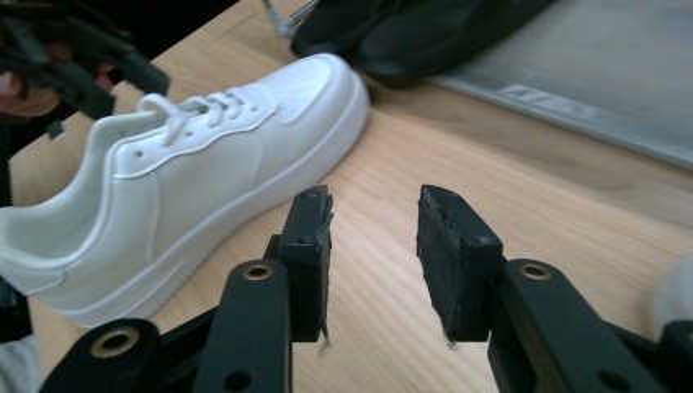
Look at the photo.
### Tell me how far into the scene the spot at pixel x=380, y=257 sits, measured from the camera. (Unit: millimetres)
Maybe 229 mm.

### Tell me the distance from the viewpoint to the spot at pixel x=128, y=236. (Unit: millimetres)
Depth: 211 mm.

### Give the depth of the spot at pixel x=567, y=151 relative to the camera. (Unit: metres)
It's roughly 0.236 m from the lens.

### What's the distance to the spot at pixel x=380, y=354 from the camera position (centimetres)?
The spot at pixel x=380, y=354 sits about 19.4 cm away.

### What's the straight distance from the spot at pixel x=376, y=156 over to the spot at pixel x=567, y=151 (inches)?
Best guess: 5.2 in.

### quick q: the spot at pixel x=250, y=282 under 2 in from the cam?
No

